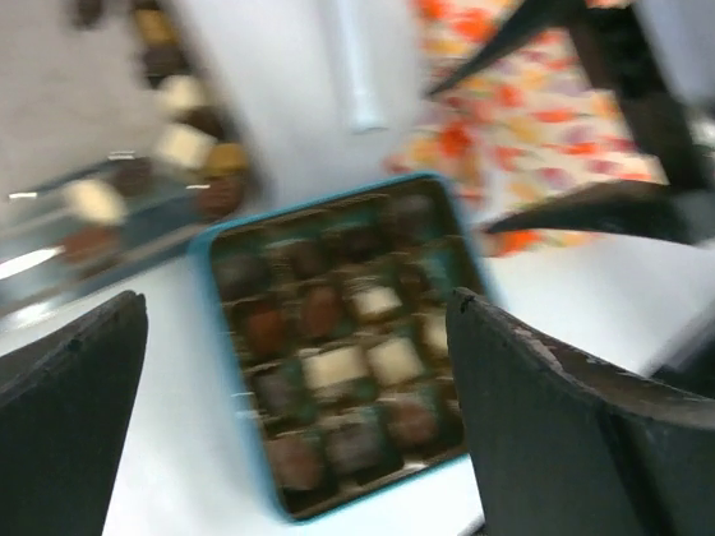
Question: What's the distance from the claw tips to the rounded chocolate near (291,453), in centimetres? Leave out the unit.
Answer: 22.3

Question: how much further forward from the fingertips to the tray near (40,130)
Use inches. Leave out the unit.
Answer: 9.1

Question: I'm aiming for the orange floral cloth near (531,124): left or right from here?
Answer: right

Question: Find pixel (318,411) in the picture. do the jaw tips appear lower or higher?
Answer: higher

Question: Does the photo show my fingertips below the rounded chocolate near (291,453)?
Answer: no

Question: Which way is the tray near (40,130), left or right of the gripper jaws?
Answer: left

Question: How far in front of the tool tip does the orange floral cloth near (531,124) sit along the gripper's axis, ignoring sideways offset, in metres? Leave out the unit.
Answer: 0.275

